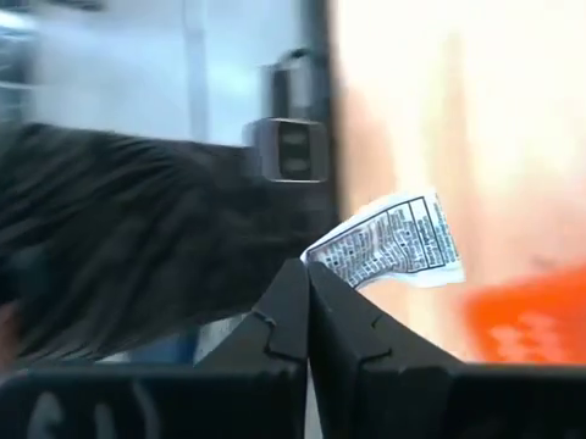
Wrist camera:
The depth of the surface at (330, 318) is 7.5 centimetres.
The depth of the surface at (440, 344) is 23.4 centimetres.
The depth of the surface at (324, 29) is 28.9 centimetres.
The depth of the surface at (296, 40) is 31.2 centimetres.
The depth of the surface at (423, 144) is 23.6 centimetres.
